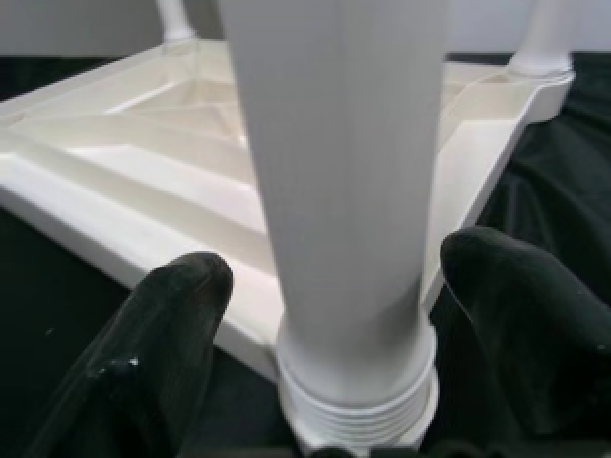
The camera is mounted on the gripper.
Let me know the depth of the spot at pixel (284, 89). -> The distance between the lens and the spot at pixel (284, 89) is 5.9 centimeters.
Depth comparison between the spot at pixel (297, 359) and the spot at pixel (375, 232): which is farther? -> Of the spot at pixel (297, 359) and the spot at pixel (375, 232), the one with the larger depth is the spot at pixel (297, 359).
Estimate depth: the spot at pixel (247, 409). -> The depth of the spot at pixel (247, 409) is 13.6 centimeters.
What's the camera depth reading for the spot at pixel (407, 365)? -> The z-distance from the camera to the spot at pixel (407, 365) is 9.2 centimeters.
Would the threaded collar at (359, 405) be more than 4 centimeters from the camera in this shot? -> Yes
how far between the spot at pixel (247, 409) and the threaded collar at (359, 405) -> The actual distance between the spot at pixel (247, 409) and the threaded collar at (359, 405) is close to 6.0 centimeters.
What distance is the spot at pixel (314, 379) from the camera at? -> The distance between the camera and the spot at pixel (314, 379) comes out to 9.4 centimeters.
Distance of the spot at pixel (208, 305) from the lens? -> The camera depth at the spot at pixel (208, 305) is 8.1 centimeters.
